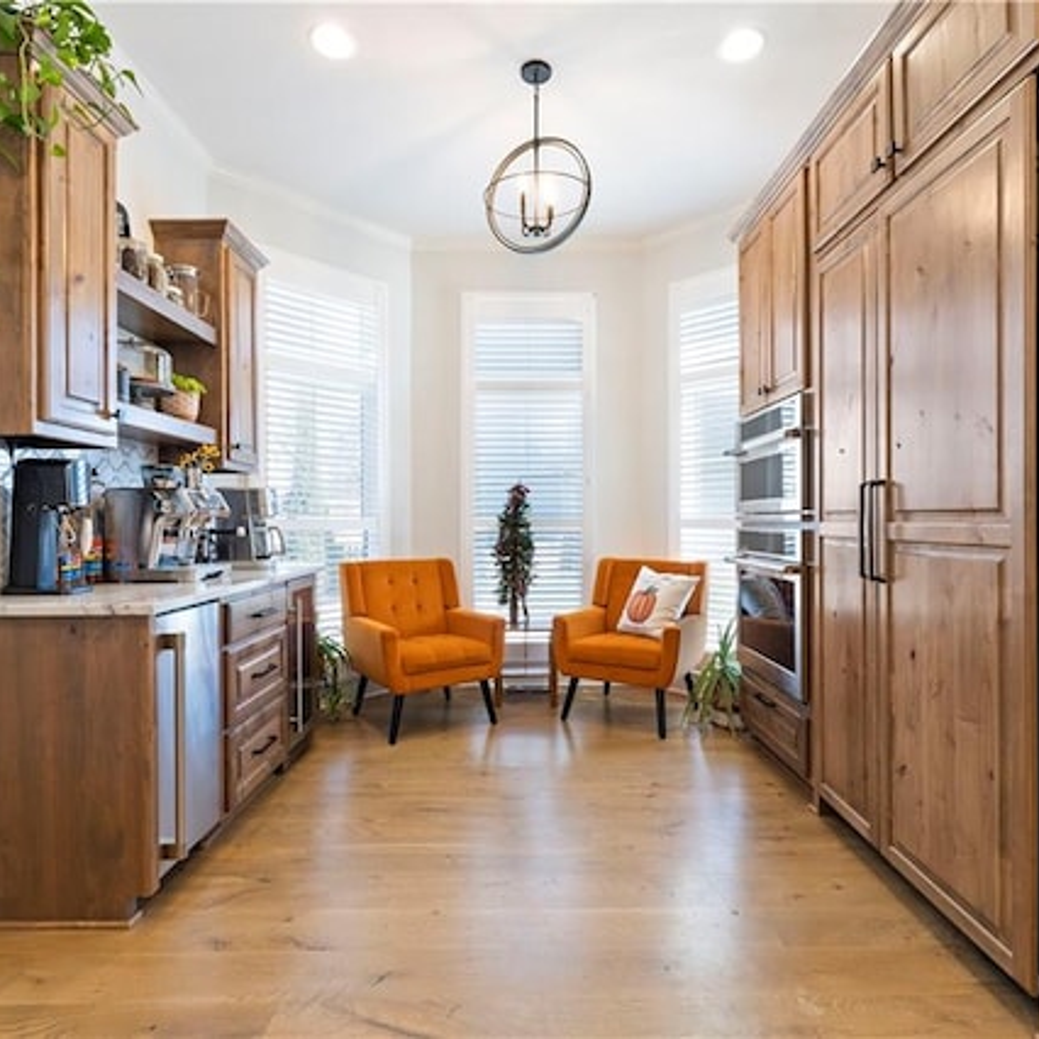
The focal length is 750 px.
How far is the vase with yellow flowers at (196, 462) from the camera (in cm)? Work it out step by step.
Opposite edges: (177, 460), (220, 460)
Actual span: about 18.8 cm
Span in pixels = 220 - 177 = 43 px
Distance from the camera = focal length * actual span / span in pixels = 750 * 18.8 / 43 = 327.9 cm
